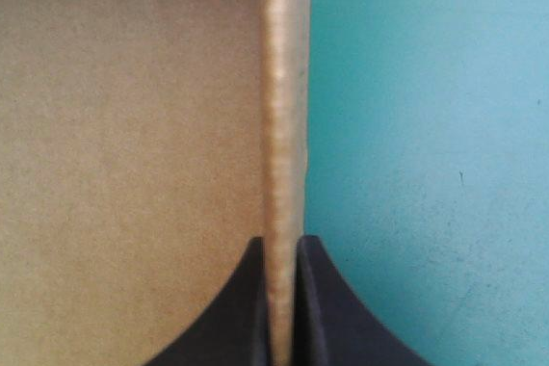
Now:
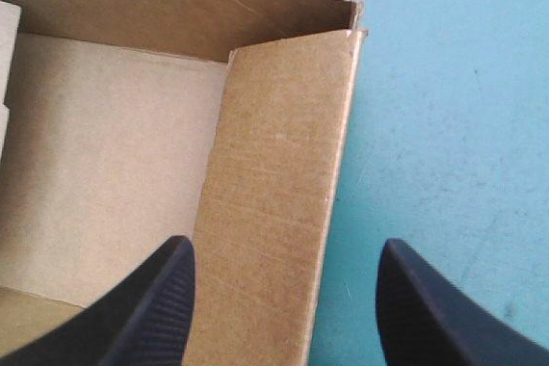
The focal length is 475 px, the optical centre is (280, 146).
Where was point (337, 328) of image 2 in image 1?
hidden
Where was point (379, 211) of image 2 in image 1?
[377, 273]
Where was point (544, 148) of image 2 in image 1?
[514, 236]
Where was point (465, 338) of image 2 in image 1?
on the gripper
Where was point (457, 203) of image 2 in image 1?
[439, 273]
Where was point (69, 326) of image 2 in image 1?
on the gripper
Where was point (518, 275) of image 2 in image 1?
[487, 340]
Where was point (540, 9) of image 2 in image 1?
[514, 131]
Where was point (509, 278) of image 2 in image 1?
[479, 341]
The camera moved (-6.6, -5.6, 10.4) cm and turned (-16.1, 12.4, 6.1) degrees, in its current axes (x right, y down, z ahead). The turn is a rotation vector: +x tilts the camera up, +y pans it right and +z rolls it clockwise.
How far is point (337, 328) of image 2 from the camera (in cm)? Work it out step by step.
Same point in image 1: hidden, so can't triangulate
Depth ~ 29.8 cm
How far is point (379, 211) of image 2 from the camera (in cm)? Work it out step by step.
Same point in image 1: (377, 273)
Lens distortion: small
Corrected for the turn = (377, 273) rotated by (16.1, -12.4, -6.1) degrees = (276, 130)
Disparity in x = 276 - 379 = -103 px
Pixels from centre = 276 - 280 = -4 px
Depth = (focal length * move right - pixels from centre * move ahead) / disparity = (475 * (-6.6) - (-4) * 10.4) / (-103) = (-3135 - (-41.6)) / (-103) = -3093.4 / (-103) = 30.0 cm
